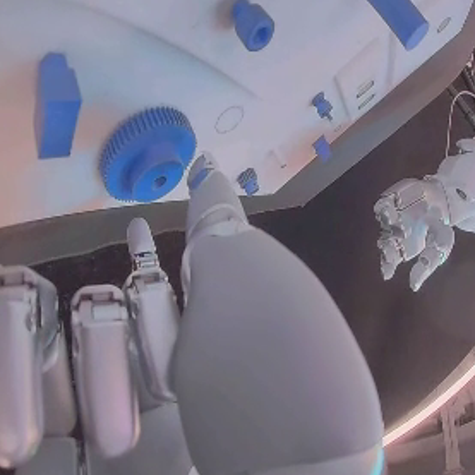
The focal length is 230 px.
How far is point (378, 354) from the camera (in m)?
0.887
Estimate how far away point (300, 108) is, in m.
0.185
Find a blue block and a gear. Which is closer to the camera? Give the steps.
Blue block: at (55, 105), depth ≈ 5.5 cm
Gear: at (150, 153), depth ≈ 11.3 cm
Comparison: 5.5 < 11.3
Closer: blue block
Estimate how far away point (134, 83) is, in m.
0.091
